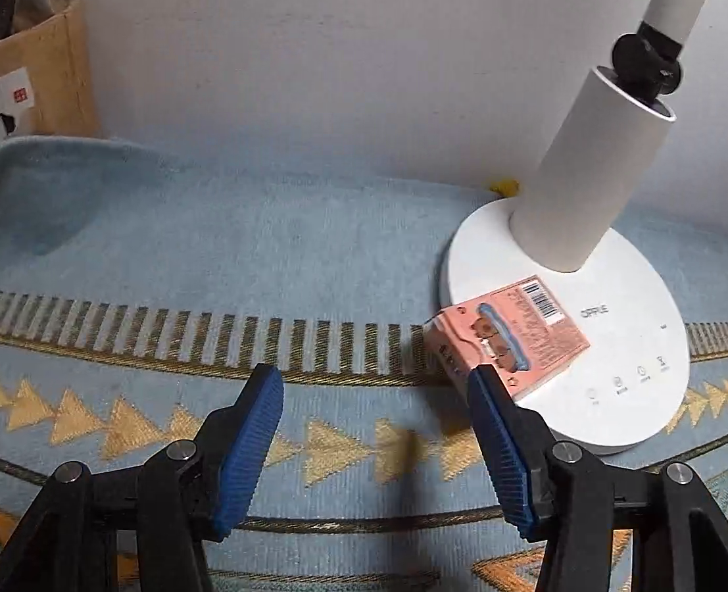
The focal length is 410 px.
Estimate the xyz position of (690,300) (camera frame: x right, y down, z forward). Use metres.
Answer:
(0.241, 0.009, 0.227)

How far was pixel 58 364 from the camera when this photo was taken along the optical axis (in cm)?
14.0

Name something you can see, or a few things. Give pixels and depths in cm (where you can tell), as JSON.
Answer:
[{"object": "pink box", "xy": [513, 339], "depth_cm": 14.2}, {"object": "pen holder", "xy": [14, 92]}, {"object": "lamp post", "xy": [592, 171], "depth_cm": 15.0}]

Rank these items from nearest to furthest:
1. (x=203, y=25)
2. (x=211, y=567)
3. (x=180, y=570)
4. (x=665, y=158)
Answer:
(x=180, y=570), (x=211, y=567), (x=203, y=25), (x=665, y=158)

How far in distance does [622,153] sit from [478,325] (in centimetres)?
9.7

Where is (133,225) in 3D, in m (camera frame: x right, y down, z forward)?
(-0.124, -0.036, 0.190)

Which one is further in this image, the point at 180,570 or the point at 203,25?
the point at 203,25

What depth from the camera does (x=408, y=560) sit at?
12.2 cm

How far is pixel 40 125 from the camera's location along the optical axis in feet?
0.42

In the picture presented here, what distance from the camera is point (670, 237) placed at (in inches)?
10.51

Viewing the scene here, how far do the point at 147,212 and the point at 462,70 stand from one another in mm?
188

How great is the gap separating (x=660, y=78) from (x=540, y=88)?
0.287 feet

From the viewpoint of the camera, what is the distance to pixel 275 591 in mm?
109

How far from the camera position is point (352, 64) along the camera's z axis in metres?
0.18

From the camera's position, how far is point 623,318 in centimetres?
18.4

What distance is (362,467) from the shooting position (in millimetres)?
142

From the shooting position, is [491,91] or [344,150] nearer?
[491,91]

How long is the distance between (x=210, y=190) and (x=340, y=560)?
195 mm
